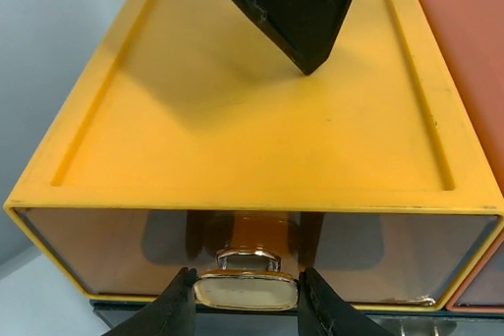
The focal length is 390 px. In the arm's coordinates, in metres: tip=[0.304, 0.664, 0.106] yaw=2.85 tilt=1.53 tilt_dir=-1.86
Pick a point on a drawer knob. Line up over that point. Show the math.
Drawer knob: pixel (245, 295)
Where the gripper would land: (244, 278)
Error right in the picture ~ 0.002 m
Error up in the picture ~ -0.014 m
Picture right, in the arm's axes = (cos(yaw), sin(yaw)) = (cos(2.85), sin(2.85)) = (-0.958, 0.287)
Picture up, in the arm's axes = (-sin(yaw), cos(yaw)) = (-0.287, -0.958)
Move = error right * picture right + error up * picture up = 0.002 * (-0.958, 0.287) + (-0.014) * (-0.287, -0.958) = (0.002, 0.014) m
New position = tip + move = (0.304, 0.664) + (0.002, 0.014) = (0.306, 0.678) m
Length of the move = sqrt(0.002**2 + 0.014**2) = 0.014 m
Lined up to begin with (within 0.02 m)? 0.014 < 0.02, so yes
